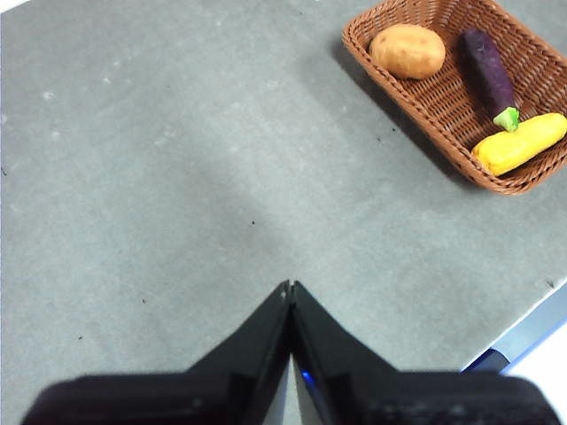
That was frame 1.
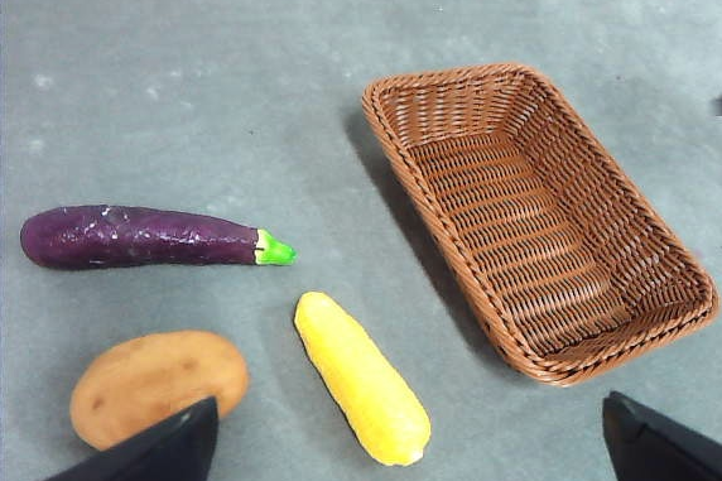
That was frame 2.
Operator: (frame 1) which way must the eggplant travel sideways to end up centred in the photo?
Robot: Left
